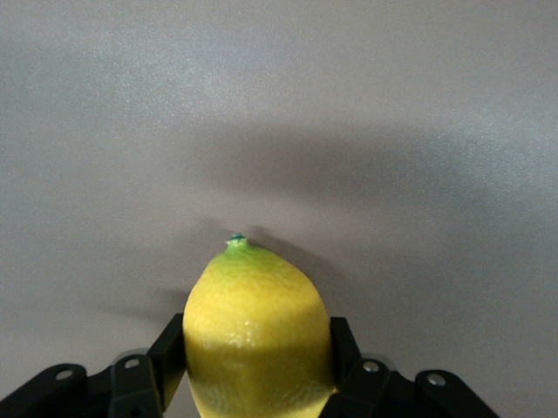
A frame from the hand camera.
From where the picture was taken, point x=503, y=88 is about 14.6 cm away.
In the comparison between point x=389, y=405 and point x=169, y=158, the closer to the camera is point x=389, y=405.
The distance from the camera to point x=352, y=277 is 16.7 cm.
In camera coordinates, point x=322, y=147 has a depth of 15.2 cm.
